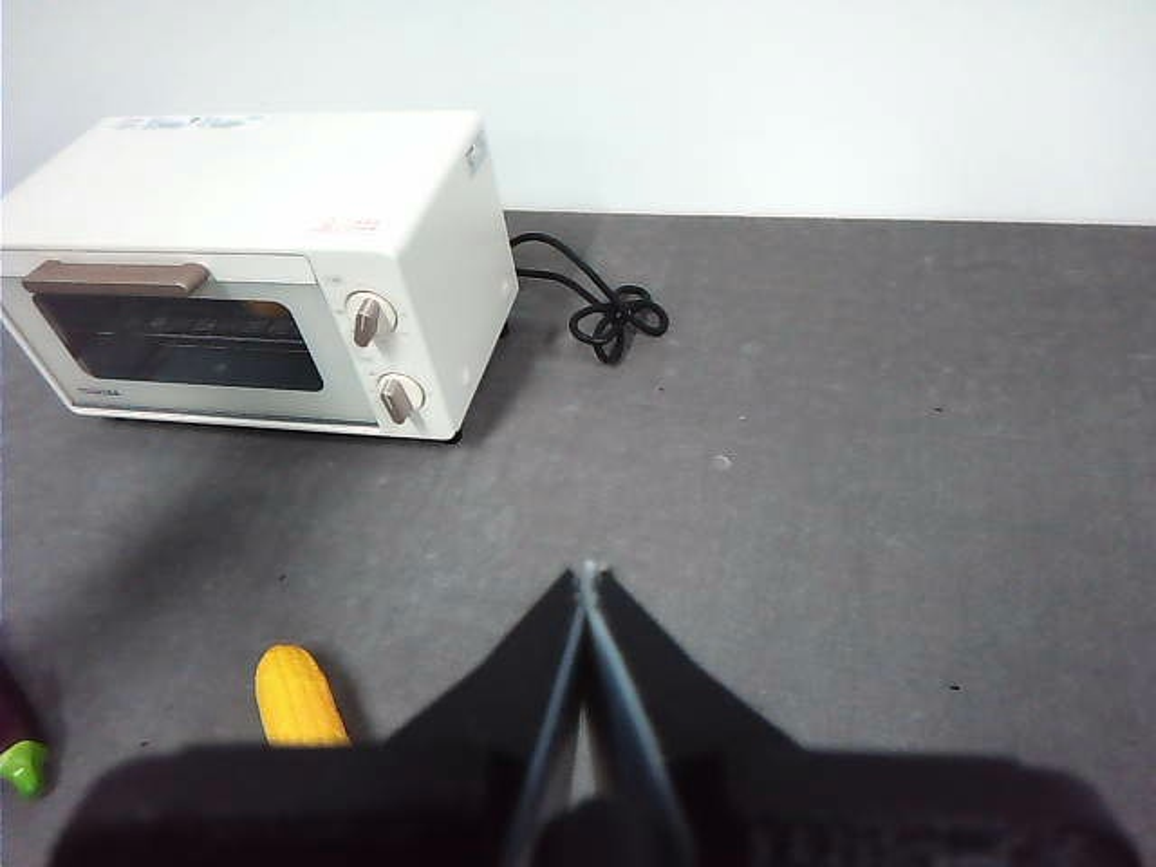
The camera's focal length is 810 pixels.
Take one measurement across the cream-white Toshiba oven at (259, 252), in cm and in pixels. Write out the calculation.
Actual size ≈ 27.0 cm
Endpoints: (259, 116), (259, 425)
Size in pixels = 425 − 116 = 309 px
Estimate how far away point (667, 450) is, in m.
0.67
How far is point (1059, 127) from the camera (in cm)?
77.3
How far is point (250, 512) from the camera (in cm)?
66.1
